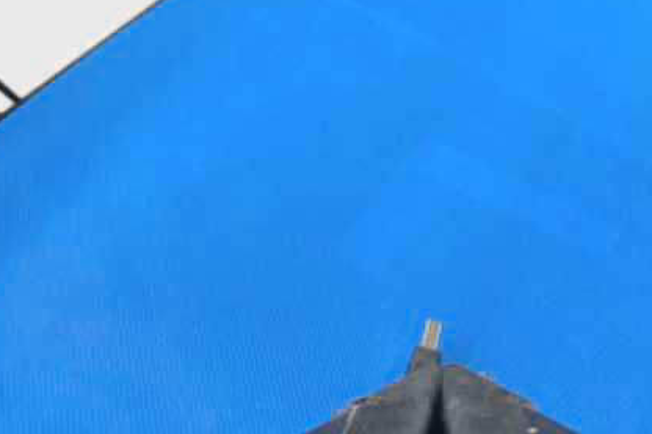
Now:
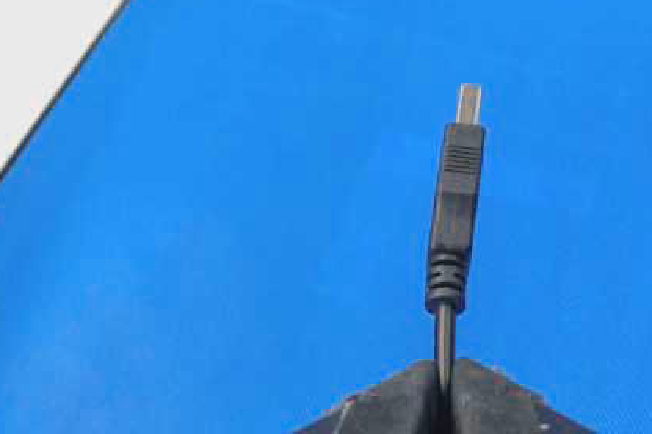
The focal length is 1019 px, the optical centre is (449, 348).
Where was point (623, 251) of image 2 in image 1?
[632, 295]
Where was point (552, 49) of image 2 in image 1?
[593, 109]
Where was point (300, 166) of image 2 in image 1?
[339, 148]
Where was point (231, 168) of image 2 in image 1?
[272, 133]
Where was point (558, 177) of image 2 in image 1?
[582, 217]
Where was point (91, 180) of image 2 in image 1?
[133, 110]
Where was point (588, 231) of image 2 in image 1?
[603, 269]
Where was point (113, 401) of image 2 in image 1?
[111, 309]
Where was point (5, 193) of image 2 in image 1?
[45, 99]
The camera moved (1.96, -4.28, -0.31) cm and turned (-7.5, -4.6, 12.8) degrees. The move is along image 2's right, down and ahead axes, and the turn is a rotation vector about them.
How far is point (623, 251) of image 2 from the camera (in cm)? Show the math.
In image 1: (632, 295)
Lens distortion: small
Corrected for the turn = (632, 295) rotated by (7.5, 4.6, -12.8) degrees = (689, 108)
Shift in y = 108 - 251 = -143 px
Pixels from centre = 108 - 348 = -240 px
Depth = (focal length * move down - pixels from centre * move ahead) / shift = (1019 * (-4.28) - (-240) * (-0.31)) / (-143) = (-4361.32 - 74.4) / (-143) = -4435.72 / (-143) = 31.0 cm
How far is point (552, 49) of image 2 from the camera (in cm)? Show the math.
In image 1: (593, 109)
Lens distortion: small
Corrected for the turn = (593, 109) rotated by (7.5, 4.6, -12.8) degrees = (610, -78)
Shift in y = -78 - 49 = -127 px
Pixels from centre = -78 - 348 = -426 px
Depth = (focal length * move down - pixels from centre * move ahead) / shift = (1019 * (-4.28) - (-426) * (-0.31)) / (-127) = (-4361.32 - 132.06) / (-127) = -4493.38 / (-127) = 35.4 cm
